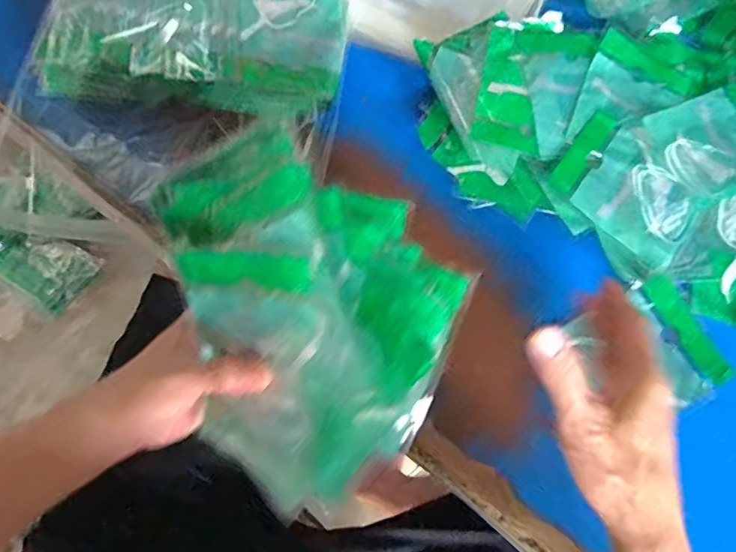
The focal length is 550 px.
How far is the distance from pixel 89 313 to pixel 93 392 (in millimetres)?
925

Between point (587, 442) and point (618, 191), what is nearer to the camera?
point (587, 442)

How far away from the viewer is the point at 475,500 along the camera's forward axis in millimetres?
423

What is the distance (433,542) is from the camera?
0.588 meters

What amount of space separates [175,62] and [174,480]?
375 millimetres

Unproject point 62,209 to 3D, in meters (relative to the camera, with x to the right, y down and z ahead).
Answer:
(-0.676, -0.147, 1.219)

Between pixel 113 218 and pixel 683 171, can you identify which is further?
pixel 113 218

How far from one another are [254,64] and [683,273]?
41.5cm

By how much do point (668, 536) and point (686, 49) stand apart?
0.479 metres

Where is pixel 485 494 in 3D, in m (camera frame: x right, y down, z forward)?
(0.089, 0.167, 0.421)

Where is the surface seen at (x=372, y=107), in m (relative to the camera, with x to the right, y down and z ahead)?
(0.004, -0.156, 0.510)

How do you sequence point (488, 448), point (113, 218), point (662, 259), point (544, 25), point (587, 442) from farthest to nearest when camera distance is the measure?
point (113, 218)
point (544, 25)
point (662, 259)
point (488, 448)
point (587, 442)

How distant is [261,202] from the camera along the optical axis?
0.324 meters

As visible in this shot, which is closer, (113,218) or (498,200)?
(498,200)

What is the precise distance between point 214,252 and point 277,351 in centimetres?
7.1

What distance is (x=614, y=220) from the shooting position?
48.3 cm

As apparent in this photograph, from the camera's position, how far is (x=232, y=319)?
0.349 m

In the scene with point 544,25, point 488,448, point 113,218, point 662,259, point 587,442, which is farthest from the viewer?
point 113,218

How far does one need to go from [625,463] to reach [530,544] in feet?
0.478

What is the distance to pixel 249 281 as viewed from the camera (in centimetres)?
33.3

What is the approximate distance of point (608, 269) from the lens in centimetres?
48.3

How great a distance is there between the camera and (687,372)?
446 millimetres

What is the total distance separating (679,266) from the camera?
48.0 cm
